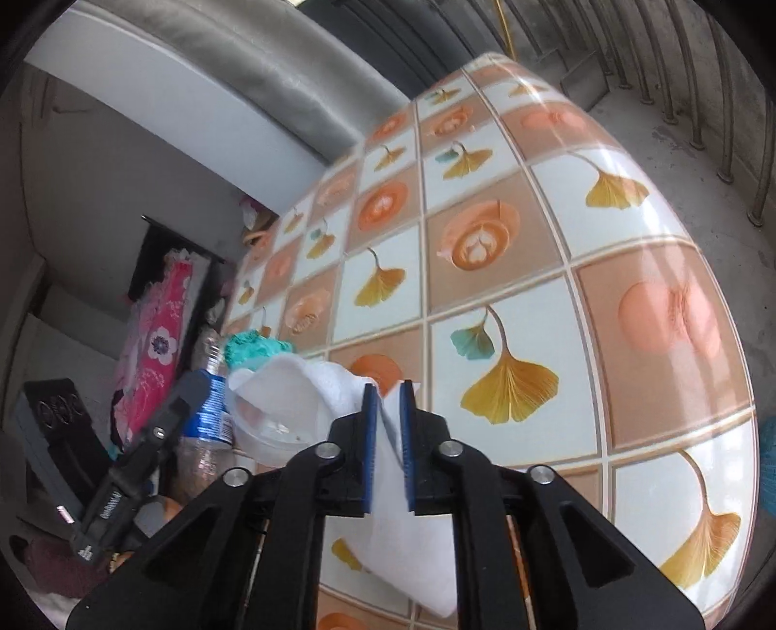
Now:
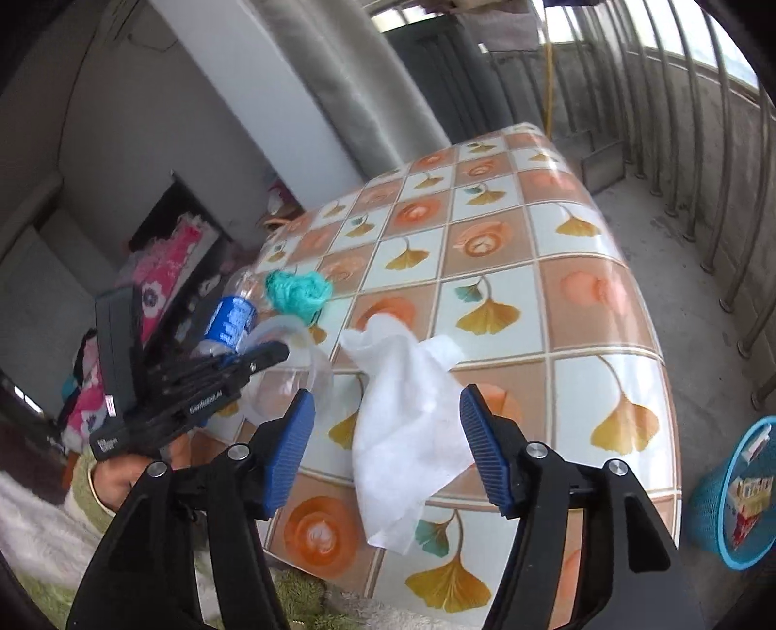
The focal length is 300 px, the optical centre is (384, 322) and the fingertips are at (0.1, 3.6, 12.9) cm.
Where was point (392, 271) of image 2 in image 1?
[363, 309]
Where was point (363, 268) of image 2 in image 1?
[329, 307]
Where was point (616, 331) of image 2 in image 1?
[704, 395]
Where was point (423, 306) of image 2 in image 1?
[411, 369]
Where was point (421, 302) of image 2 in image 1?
[407, 362]
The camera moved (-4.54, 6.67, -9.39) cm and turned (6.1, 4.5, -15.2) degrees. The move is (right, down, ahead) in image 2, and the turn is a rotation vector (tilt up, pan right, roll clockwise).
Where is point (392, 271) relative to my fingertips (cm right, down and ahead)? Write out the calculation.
Match in image 1: (363, 309)
Lens distortion: small
With the camera's turn undone = (363, 309) rotated by (-6.1, -4.5, 15.2) degrees = (339, 332)
Shift in y = 332 − 271 = 61 px
Pixels from centre = 332 − 322 = 10 px
Depth = (focal length × move down − pixels from centre × move ahead) ÷ shift = (300 × 6.67 − 10 × (-9.39)) ÷ 61 = (2001 − (-93.9)) ÷ 61 = 2094.9 ÷ 61 = 34.3 cm
Right of the camera = (x − centre x) × depth ÷ focal length = (392 − 384) × 34.3 ÷ 300 = 0.9 cm
Down from the camera = (y − centre y) × depth ÷ focal length = (271 − 322) × 34.3 ÷ 300 = -5.8 cm
From the fingertips = (right, down, depth) − fingertips = (0.9, -5.8, 34.3) − (0.1, 3.6, 12.9) = (0.8, -9.4, 21.4) cm
Between the fingers? no
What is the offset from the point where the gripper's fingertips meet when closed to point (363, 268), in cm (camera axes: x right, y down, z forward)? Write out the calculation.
Match in image 1: (329, 307)
Lens distortion: small
With the camera's turn undone = (329, 307) rotated by (-6.1, -4.5, 15.2) degrees = (306, 321)
Shift in x = 306 − 363 = -57 px
Pixels from centre = 306 − 384 = -78 px
Depth = (focal length × move right − pixels from centre × move ahead) ÷ shift = (300 × (-4.54) − (-78) × (-9.39)) ÷ (-57) = (-1362 − 732.42) ÷ (-57) = -2094.42 ÷ (-57) = 36.7 cm
Right of the camera = (x − centre x) × depth ÷ focal length = (363 − 384) × 36.7 ÷ 300 = -2.6 cm
Down from the camera = (y − centre y) × depth ÷ focal length = (268 − 322) × 36.7 ÷ 300 = -6.6 cm
From the fingertips = (right, down, depth) − fingertips = (-2.6, -6.6, 36.7) − (0.1, 3.6, 12.9) = (-2.7, -10.2, 23.8) cm
Between the fingers? no
